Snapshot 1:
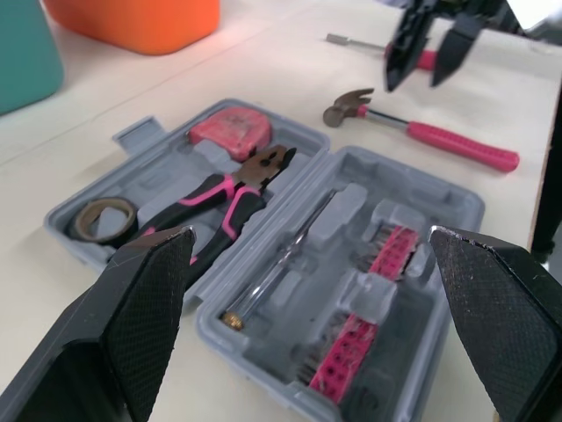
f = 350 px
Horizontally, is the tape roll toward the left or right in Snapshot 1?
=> Left
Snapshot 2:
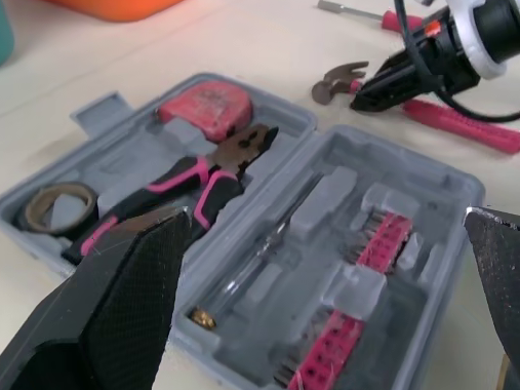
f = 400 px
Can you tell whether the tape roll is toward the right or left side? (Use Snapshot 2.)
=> Left
